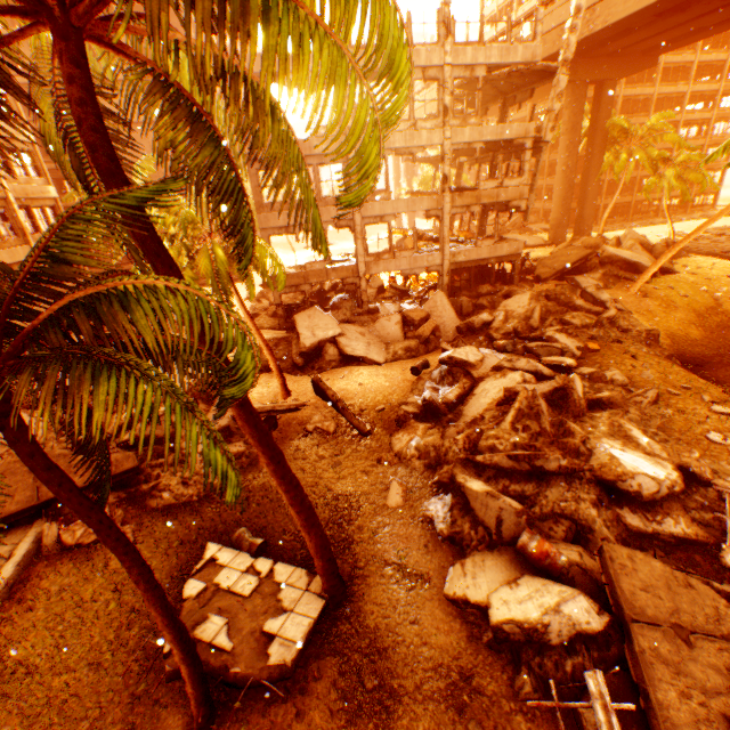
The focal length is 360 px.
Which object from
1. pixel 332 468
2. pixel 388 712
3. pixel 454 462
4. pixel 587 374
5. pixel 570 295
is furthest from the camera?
pixel 570 295

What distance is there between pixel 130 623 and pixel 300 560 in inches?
148

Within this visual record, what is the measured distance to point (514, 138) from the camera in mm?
19328

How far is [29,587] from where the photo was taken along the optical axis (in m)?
8.60

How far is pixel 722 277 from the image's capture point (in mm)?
23219

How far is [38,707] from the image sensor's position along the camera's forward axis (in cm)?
650

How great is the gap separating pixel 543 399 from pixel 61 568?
1389 centimetres

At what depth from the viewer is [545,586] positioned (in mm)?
6930

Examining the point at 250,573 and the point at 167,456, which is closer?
the point at 167,456

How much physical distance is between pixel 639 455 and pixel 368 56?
10424 mm

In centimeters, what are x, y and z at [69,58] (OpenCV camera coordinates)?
(-292, -302, 360)

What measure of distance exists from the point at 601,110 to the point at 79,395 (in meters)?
44.1

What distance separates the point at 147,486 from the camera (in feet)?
37.7

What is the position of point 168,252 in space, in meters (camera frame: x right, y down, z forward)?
(-2.34, -1.34, 4.35)

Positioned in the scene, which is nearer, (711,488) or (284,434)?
(711,488)

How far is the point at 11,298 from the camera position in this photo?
3041mm

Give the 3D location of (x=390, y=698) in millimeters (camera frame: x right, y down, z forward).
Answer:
(452, 5870, 6422)

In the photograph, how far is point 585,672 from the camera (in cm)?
553

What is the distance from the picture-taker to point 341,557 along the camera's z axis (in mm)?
9164

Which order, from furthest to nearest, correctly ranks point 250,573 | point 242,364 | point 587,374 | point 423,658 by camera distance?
point 587,374, point 250,573, point 423,658, point 242,364

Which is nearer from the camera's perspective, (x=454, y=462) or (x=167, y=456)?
(x=167, y=456)

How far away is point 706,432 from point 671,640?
7209 mm

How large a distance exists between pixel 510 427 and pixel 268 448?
7.52 meters
